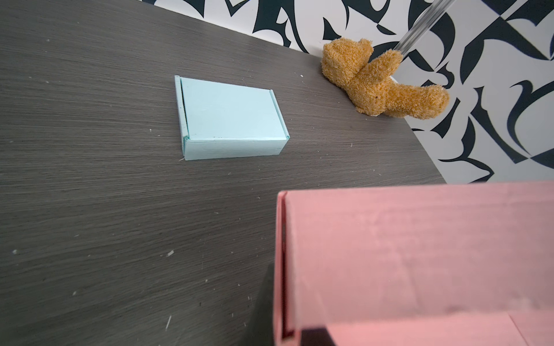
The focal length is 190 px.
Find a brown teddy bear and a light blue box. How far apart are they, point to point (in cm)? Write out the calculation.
Brown teddy bear: pixel (378, 95), depth ≈ 47.9 cm
Light blue box: pixel (231, 121), depth ≈ 27.5 cm
Gap in the image plane ≈ 32.3 cm
Depth gap = 47.9 - 27.5 = 20.4 cm
Total distance = √(gap in the image plane² + depth gap²) = √(32.3² + 20.4²) = 38.2 cm
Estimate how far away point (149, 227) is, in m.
0.210
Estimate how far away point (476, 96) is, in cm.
54.9
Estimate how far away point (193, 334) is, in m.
0.185
